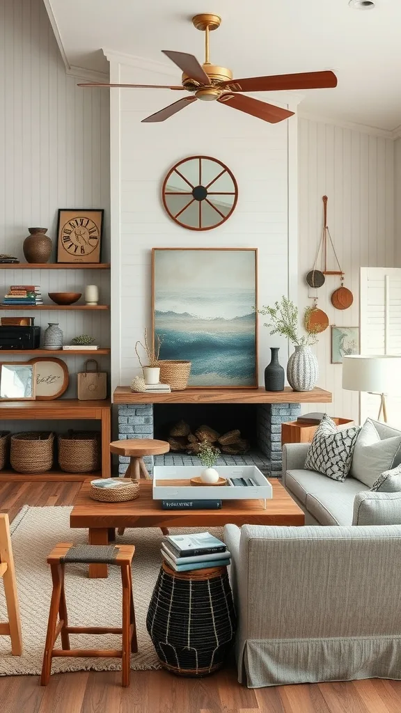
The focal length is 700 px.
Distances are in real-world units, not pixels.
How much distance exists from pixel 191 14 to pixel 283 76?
1.74m

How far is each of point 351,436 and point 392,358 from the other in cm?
66

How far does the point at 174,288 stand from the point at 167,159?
1.09 m

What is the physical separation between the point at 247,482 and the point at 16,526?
1767 millimetres

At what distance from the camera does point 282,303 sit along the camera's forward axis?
603 cm

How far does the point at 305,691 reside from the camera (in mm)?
2598

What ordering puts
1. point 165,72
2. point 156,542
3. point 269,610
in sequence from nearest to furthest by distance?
point 269,610
point 156,542
point 165,72

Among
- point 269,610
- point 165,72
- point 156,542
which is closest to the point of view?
point 269,610

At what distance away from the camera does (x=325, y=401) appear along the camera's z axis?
5676mm

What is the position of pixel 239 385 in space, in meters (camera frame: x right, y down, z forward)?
(0.34, 0.25, 6.00)

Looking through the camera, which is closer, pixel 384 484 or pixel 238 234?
pixel 384 484

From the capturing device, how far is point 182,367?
574 cm

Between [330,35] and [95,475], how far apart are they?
3.85 meters

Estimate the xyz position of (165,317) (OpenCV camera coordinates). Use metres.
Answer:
(-0.30, -0.33, 5.96)

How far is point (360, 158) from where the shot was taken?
6582 millimetres

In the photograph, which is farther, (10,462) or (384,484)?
(10,462)

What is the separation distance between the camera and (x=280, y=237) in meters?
6.02

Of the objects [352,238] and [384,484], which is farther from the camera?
[352,238]

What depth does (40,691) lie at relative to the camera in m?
2.60

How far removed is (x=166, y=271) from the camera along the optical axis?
5.95m

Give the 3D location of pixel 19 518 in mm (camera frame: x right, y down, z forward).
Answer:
(-1239, 1110, 4801)

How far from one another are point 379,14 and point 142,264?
265cm

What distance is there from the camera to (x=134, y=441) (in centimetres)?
479
